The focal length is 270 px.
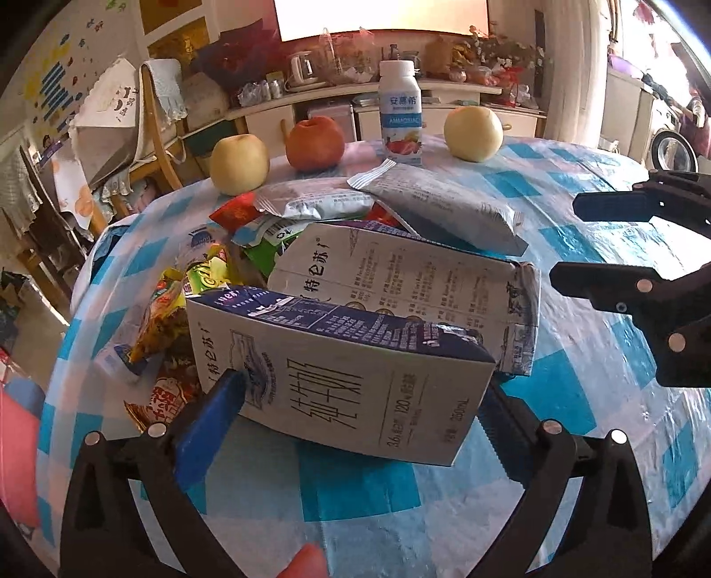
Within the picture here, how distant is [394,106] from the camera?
25.1 centimetres

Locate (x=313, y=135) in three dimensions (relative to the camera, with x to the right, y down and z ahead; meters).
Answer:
(-0.052, -0.187, 0.282)

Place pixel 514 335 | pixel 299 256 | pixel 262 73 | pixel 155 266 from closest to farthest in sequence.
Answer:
pixel 514 335 < pixel 299 256 < pixel 155 266 < pixel 262 73

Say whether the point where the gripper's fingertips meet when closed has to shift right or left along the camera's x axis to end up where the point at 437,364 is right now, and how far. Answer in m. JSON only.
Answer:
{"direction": "right", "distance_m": 0.025}

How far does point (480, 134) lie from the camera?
272 millimetres

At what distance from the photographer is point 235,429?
12.7 cm

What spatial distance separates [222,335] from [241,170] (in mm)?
252

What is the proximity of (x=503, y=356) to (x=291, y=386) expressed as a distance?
0.09 metres

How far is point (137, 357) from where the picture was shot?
0.443 feet

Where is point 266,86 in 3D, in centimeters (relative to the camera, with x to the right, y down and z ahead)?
(-42.3, -96.5, 94.7)

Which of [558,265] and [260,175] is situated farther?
[260,175]

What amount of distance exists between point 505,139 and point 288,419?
0.51 m

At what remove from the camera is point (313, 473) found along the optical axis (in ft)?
0.36

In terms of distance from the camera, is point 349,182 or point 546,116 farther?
point 546,116

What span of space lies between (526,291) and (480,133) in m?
0.26

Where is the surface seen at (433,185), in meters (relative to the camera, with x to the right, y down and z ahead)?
(0.059, -0.085, 0.197)

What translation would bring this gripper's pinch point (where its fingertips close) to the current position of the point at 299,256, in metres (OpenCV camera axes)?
(-0.030, -0.054, 0.008)

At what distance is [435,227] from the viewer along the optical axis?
7.29 inches

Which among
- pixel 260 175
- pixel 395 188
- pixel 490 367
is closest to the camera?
pixel 490 367

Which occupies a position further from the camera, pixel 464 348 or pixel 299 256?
pixel 299 256

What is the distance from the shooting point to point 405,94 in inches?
9.42

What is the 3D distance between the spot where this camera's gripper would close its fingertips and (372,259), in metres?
0.05

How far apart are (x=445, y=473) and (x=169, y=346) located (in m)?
0.17

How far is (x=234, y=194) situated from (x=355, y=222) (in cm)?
23.0

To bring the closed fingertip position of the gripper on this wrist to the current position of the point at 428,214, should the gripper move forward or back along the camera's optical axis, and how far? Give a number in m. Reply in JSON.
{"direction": "forward", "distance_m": 0.051}

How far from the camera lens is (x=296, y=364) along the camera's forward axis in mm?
92

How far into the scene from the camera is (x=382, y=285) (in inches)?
5.10
